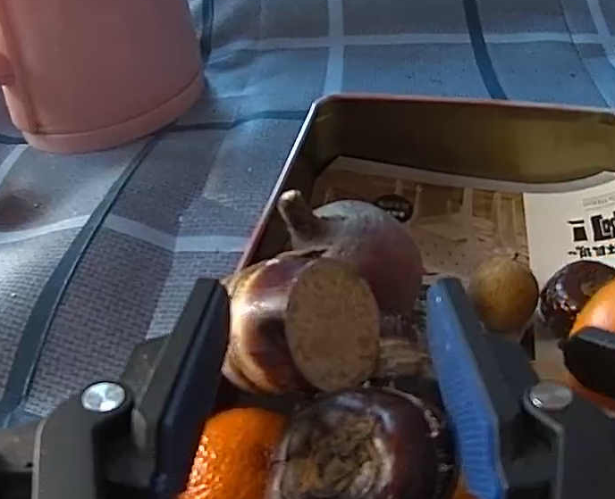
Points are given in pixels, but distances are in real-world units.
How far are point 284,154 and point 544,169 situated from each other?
0.133 meters

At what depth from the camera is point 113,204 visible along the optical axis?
251 mm

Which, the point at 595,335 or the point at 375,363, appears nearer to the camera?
the point at 595,335

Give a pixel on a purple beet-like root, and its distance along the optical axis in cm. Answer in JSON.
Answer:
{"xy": [367, 250], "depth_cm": 17.0}

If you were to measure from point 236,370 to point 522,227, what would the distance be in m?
0.152

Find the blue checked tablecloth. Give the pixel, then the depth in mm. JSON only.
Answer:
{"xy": [429, 9], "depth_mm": 374}

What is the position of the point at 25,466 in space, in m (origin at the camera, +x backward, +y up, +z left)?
(-0.071, -0.035, 0.043)

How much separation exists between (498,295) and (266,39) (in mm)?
288

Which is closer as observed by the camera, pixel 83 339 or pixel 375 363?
pixel 375 363

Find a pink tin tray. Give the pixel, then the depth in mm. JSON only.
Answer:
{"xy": [484, 116], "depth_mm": 230}

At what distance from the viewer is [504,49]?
0.353 meters

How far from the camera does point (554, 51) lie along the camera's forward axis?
1.133 ft

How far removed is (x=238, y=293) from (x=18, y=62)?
23.7cm

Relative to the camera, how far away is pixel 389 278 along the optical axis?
17.0 cm

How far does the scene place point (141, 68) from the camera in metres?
0.305

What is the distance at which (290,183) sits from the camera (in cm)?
20.6

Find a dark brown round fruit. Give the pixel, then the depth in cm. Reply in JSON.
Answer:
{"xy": [356, 492], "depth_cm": 9.7}

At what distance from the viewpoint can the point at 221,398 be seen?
143 mm

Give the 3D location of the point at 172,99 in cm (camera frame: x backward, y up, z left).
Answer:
(-32.7, 9.2, 8.5)

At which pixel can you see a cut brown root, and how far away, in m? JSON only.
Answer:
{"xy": [313, 329], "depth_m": 0.129}

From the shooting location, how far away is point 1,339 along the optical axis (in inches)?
7.54
